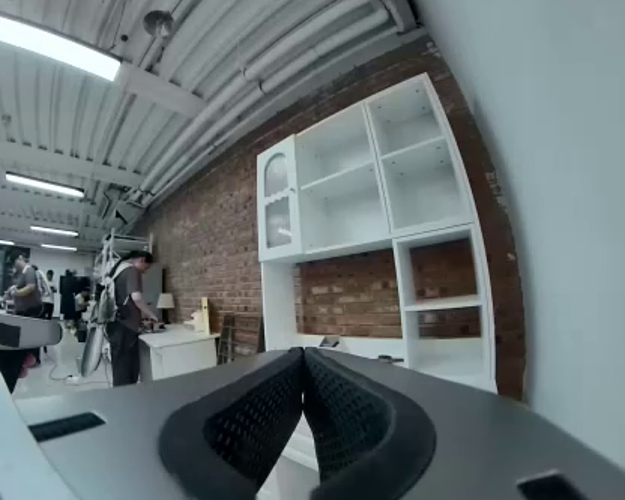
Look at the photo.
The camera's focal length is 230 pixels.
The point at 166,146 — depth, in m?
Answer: The depth is 2.44 meters.
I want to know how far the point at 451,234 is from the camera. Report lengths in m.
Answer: Its depth is about 0.74 meters.
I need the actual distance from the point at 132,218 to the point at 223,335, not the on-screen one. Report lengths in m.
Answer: About 3.17 meters.
